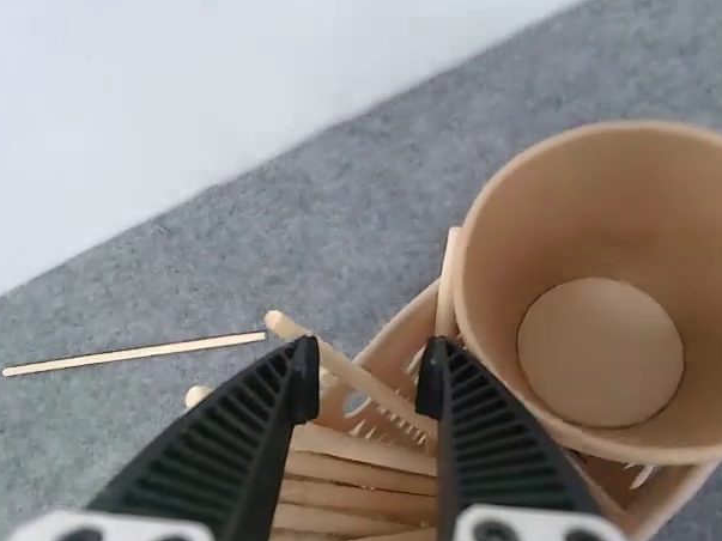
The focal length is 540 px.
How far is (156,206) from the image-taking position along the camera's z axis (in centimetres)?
40.1

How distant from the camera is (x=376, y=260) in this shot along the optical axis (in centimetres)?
34.9

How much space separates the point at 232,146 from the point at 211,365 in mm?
153

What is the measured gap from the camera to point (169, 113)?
342mm

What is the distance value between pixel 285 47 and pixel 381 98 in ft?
0.288

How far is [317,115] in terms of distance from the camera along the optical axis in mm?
387

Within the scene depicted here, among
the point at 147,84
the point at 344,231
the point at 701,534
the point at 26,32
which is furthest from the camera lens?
the point at 344,231

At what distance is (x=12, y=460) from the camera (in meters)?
0.355

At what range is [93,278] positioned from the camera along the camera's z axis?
16.03 inches

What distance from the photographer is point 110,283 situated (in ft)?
1.317

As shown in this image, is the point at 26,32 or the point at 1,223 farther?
the point at 1,223

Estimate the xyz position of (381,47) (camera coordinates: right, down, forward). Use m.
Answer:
(0.014, -0.149, 0.359)

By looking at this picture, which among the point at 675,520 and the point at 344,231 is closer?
the point at 675,520

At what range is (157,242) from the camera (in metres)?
0.406

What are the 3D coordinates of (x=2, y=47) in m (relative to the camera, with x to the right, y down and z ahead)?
(-0.183, -0.114, 0.276)

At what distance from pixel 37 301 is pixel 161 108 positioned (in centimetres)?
18.9

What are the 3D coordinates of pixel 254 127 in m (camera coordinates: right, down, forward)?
(-0.074, -0.100, 0.376)

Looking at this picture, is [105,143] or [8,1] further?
[105,143]

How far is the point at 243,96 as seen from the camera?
0.352 meters

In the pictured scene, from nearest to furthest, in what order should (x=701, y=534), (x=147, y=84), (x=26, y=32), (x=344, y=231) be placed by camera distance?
(x=701, y=534) < (x=26, y=32) < (x=147, y=84) < (x=344, y=231)

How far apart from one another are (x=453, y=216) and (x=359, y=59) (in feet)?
0.403

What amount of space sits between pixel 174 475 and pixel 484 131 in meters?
0.333

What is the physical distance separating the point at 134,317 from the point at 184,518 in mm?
332
